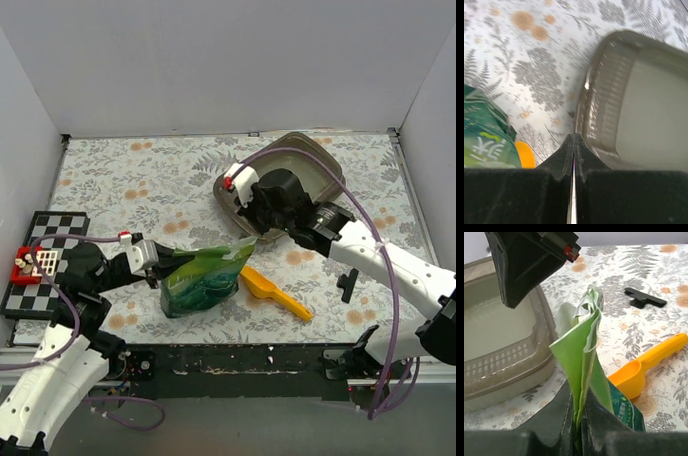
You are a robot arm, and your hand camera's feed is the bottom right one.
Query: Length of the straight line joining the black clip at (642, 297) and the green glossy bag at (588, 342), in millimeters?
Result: 497 mm.
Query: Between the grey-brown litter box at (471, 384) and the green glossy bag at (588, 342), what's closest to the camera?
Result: The green glossy bag.
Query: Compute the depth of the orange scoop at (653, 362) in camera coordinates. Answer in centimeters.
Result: 41.9 cm.
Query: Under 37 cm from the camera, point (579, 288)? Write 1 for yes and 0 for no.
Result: 0
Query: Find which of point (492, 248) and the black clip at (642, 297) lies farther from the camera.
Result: The black clip at (642, 297).
